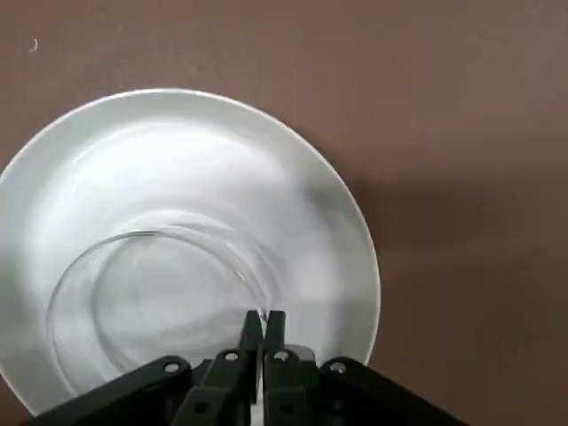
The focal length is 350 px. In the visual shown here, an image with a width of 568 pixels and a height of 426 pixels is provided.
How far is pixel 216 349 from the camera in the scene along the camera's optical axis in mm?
174

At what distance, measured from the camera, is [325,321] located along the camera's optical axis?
16.6cm

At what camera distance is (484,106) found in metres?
0.156

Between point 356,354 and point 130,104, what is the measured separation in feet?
0.486

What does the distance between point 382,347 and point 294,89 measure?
5.33 inches

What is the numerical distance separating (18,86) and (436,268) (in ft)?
0.719

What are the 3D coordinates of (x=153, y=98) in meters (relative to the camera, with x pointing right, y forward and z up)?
(-0.055, 0.143, 0.050)

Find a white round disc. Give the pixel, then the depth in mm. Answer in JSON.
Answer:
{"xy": [185, 150], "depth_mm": 154}

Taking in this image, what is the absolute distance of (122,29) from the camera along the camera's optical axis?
156 mm

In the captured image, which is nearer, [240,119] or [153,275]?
[240,119]

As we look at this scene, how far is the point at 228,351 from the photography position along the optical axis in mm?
112

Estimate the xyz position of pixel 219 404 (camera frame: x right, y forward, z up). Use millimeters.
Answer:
(-15, 80, -44)

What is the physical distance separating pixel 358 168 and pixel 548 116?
0.292 ft

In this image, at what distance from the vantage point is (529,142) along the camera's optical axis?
158 mm

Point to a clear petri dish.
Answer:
(155, 307)

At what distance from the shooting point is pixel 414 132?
0.159 meters

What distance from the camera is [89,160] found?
6.13 inches
